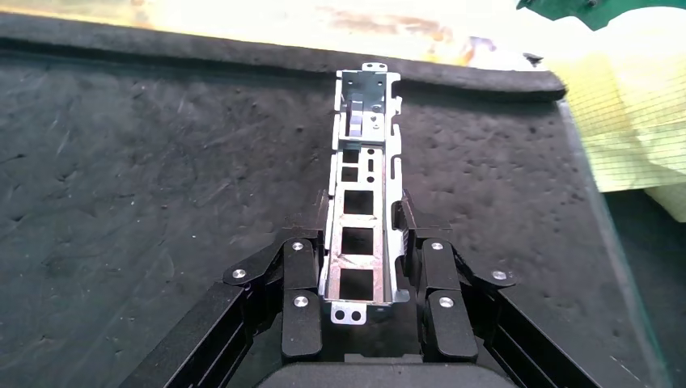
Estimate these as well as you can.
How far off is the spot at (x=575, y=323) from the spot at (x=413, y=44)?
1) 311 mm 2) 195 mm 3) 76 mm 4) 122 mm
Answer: 2
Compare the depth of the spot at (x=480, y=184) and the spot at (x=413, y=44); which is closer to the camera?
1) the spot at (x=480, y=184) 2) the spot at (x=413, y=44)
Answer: 1
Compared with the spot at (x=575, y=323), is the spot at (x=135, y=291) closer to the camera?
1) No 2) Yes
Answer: 2
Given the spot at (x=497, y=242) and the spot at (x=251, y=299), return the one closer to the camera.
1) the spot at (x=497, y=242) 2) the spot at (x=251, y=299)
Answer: 2
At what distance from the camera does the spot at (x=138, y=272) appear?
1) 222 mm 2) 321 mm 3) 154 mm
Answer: 3
